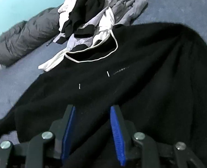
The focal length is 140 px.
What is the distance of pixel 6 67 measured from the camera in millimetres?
981

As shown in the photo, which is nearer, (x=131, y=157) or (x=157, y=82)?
(x=131, y=157)

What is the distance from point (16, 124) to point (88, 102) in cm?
19.6

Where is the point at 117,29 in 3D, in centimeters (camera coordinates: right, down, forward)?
(3.9, -14.5, 35.2)

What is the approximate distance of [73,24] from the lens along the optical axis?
512 mm

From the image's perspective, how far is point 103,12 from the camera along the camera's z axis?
49.1 centimetres

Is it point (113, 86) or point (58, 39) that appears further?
point (58, 39)

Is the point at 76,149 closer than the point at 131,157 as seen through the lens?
No

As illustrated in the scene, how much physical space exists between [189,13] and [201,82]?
30.1cm

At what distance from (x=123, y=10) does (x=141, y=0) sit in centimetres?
10.1

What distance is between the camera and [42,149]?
0.223 feet

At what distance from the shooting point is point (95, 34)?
0.48m

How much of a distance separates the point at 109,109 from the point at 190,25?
12.39 inches

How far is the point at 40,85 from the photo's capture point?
399mm

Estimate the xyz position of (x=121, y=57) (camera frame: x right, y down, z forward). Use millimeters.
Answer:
(43, -62, 318)

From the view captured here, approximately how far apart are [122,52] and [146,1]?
0.36 m

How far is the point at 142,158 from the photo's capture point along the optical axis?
66 mm

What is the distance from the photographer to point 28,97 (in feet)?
1.27

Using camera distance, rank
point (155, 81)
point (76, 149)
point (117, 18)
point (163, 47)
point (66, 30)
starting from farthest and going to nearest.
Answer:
point (66, 30)
point (117, 18)
point (163, 47)
point (155, 81)
point (76, 149)

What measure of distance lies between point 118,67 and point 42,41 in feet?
2.35

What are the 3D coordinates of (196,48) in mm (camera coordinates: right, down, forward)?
(170, -60, 206)

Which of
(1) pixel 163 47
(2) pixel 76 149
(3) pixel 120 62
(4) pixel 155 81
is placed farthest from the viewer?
(3) pixel 120 62

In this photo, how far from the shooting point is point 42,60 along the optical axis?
631 millimetres
